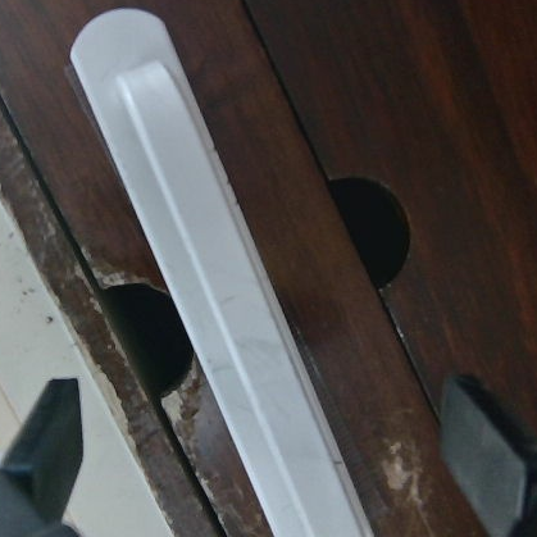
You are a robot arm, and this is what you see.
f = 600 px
Pointing the fingers straight at the white bar seen at <124, 59> calls for a shift of 3.9 centimeters left and 8.2 centimeters up.
Along the gripper's pointing direction, the white bar seen at <124, 59> lies ahead of the fingertips by 3.1 centimeters.
